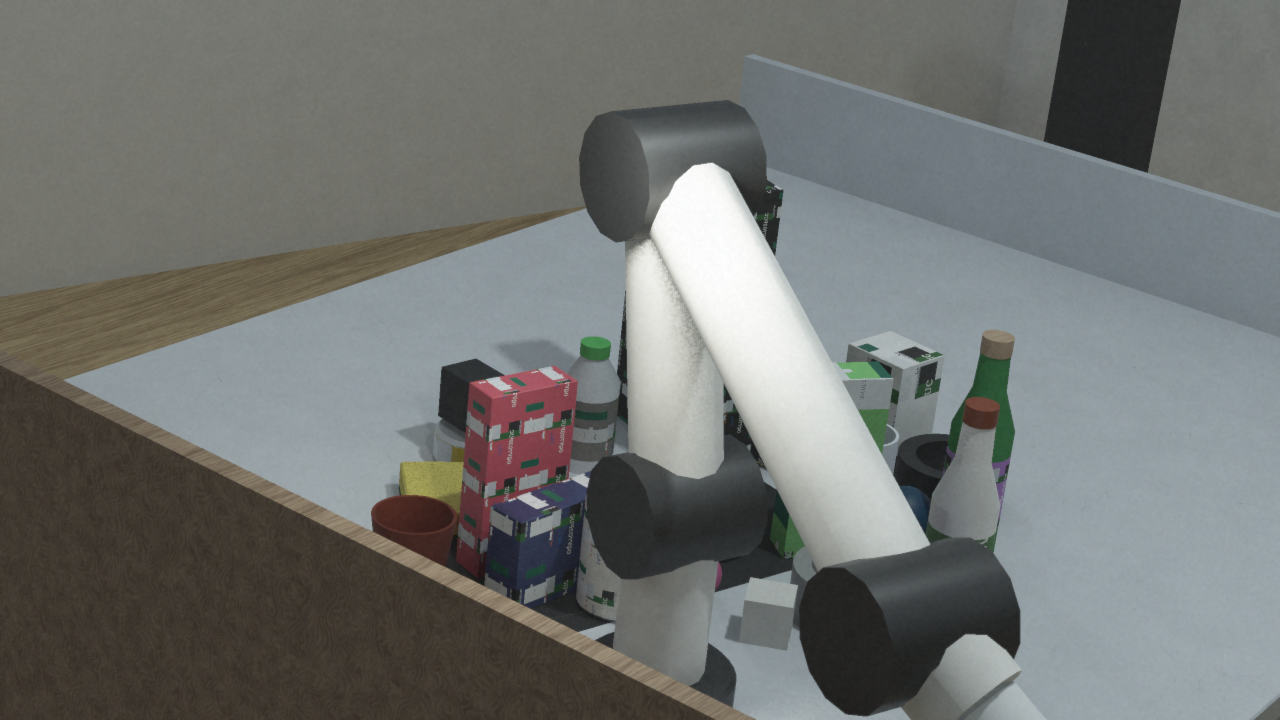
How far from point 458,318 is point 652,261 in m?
0.901

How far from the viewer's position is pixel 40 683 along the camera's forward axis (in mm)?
2013

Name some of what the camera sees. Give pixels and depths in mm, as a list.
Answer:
- bottle [594,404]: 2303 mm

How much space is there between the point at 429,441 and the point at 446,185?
286.7 centimetres

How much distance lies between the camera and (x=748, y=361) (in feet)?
5.463

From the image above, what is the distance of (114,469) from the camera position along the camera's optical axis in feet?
6.130

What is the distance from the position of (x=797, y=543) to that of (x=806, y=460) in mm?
608

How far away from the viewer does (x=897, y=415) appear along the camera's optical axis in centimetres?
235.9

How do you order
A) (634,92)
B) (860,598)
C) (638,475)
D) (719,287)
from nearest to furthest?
(860,598)
(719,287)
(638,475)
(634,92)

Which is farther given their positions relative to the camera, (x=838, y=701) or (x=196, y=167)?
(x=196, y=167)

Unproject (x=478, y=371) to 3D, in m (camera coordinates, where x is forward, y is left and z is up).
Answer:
(2.319, 0.160, -0.011)

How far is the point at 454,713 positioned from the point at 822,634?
0.981 feet

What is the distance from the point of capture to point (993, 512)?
202.9 centimetres

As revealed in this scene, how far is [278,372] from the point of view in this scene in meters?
2.488

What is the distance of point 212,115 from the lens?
15.630 feet

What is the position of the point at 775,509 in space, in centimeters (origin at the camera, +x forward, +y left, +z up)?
(222.7, -12.9, -14.2)

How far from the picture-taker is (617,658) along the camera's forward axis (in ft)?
5.226

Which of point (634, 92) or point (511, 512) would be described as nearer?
point (511, 512)
